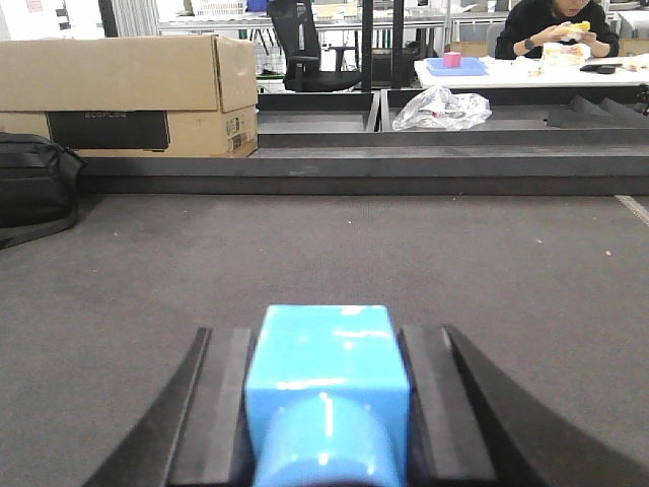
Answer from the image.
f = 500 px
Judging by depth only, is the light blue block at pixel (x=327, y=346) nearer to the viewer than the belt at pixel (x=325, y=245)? yes
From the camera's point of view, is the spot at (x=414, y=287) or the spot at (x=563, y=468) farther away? spot at (x=414, y=287)
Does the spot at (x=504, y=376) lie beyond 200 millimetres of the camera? no
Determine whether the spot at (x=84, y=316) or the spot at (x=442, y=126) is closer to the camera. spot at (x=84, y=316)
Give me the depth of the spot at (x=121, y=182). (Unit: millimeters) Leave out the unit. 1039
